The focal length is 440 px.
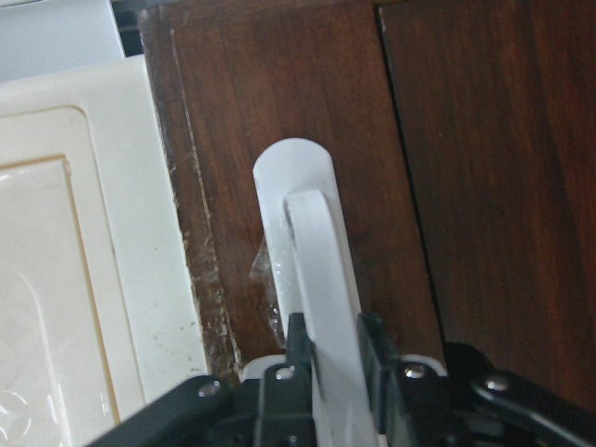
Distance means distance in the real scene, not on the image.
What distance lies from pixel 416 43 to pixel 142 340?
6.38 inches

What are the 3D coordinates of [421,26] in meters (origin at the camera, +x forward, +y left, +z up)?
(0.176, -0.047, 0.079)

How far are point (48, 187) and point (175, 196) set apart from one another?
2.03 inches

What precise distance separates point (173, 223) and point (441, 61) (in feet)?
0.413

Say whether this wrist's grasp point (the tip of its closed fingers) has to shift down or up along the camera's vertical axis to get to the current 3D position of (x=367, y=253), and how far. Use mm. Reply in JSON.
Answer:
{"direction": "up", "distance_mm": 26}

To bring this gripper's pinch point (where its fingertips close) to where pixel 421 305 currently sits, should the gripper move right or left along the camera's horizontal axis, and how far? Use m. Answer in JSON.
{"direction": "right", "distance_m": 0.035}

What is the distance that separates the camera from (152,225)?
0.571ft

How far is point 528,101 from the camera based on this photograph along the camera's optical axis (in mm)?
177

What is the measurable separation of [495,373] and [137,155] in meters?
0.147

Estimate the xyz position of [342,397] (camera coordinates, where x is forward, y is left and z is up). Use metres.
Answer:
(0.131, -0.011, -0.053)

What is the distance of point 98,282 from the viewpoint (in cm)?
17.3

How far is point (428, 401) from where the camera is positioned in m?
0.090

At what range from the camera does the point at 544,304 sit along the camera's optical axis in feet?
0.580

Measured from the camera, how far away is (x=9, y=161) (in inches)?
6.76

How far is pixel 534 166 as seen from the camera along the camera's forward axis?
0.581 ft

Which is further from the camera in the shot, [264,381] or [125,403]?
[125,403]

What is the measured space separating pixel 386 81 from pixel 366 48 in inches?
0.60

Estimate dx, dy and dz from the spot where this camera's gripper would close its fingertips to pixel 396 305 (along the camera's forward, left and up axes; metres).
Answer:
(0.015, -0.025, 0.005)

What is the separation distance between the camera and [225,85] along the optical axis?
17.1 centimetres

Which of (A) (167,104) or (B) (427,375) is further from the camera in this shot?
(A) (167,104)

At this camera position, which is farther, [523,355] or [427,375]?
[523,355]

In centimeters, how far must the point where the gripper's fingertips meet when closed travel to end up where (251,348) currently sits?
3.6

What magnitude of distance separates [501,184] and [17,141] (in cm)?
19.4

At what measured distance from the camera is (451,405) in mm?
86

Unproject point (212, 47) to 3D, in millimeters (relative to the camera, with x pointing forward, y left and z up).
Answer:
(171, 36, 68)
